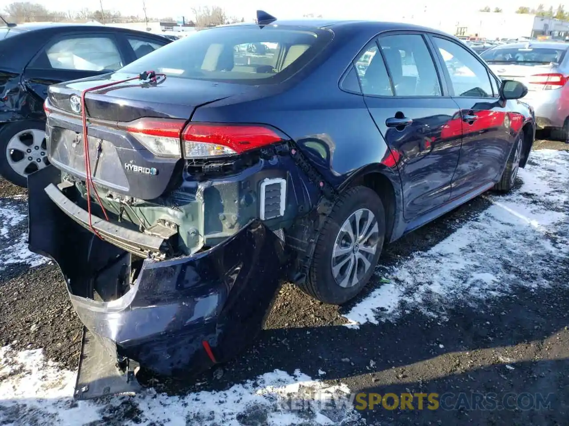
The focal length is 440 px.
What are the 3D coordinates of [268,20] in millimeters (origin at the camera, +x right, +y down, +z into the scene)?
(-108, -1328, 3033)

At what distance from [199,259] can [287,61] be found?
123cm

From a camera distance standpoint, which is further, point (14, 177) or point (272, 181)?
point (14, 177)

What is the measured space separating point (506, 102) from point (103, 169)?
3844 mm

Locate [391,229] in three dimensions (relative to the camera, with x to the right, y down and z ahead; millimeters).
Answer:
(765, 116, 3156)

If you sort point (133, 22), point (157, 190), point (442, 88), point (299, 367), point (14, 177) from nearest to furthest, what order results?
point (157, 190) < point (299, 367) < point (442, 88) < point (14, 177) < point (133, 22)

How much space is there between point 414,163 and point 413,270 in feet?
2.81

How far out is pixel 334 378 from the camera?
90.1 inches

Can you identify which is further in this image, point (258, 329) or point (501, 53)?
point (501, 53)

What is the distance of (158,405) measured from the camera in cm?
209

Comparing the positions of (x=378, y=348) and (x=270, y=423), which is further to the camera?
(x=378, y=348)

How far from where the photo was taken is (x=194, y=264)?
6.15 ft

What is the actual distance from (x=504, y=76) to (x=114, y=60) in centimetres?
606

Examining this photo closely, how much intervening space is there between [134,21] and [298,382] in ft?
227

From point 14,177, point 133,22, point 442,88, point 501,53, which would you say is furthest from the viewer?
point 133,22

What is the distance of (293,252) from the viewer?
7.82ft

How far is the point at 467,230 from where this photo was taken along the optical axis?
415 cm

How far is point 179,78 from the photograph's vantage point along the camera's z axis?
2396 mm

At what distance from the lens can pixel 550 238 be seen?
13.1 feet

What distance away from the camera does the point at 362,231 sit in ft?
9.26

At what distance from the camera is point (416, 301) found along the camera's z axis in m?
2.96

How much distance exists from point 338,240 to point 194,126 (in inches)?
46.1

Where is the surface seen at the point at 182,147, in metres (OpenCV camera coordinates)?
(-0.43, -0.28, 1.87)
